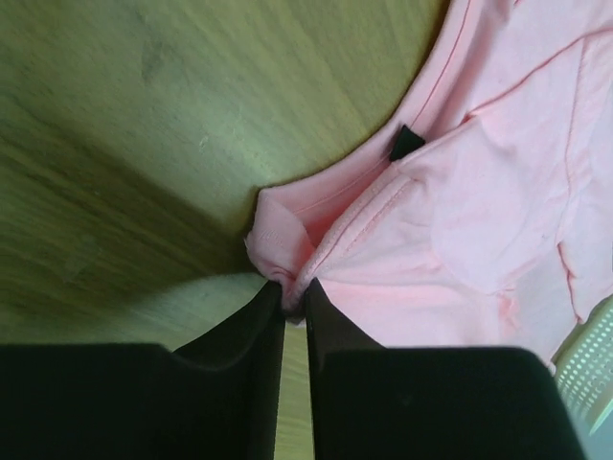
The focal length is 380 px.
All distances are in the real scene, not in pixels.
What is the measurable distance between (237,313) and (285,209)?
0.173ft

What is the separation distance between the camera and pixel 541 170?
0.795 feet

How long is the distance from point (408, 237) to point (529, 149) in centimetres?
10.4

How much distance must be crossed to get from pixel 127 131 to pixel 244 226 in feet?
0.168

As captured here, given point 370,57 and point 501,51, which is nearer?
point 370,57

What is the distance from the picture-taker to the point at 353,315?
0.197 m

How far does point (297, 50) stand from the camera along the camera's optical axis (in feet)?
0.388

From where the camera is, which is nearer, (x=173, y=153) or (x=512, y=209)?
(x=173, y=153)

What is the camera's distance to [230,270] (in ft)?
0.469

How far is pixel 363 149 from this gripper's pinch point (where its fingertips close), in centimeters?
5.8

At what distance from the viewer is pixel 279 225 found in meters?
0.142

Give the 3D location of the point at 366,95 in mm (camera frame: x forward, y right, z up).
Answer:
(142, 22, 53)

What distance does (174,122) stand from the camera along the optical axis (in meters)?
0.107

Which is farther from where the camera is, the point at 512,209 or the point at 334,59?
the point at 512,209

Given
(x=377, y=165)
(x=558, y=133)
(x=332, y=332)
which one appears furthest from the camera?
(x=558, y=133)

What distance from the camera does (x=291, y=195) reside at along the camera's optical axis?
0.142 metres

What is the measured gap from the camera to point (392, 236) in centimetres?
17.9

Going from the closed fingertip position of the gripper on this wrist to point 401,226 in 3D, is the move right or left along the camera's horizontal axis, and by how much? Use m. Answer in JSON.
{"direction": "right", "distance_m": 0.050}

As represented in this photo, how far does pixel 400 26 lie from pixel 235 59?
6.8cm

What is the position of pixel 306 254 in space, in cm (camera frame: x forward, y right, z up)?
(15.4, -0.1, -0.8)

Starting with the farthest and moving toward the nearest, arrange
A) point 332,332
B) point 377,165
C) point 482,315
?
point 482,315 > point 377,165 > point 332,332

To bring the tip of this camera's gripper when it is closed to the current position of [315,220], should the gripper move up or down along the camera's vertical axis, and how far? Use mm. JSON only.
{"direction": "up", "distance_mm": 22}

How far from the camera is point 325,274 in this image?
162 mm

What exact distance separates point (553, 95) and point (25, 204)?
10.21 inches

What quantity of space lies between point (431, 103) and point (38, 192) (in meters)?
0.149

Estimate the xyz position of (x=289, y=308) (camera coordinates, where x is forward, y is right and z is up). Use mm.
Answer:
(148, -8, -29)

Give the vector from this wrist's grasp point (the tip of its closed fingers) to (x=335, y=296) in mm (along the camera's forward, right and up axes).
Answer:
(30, 18, -13)
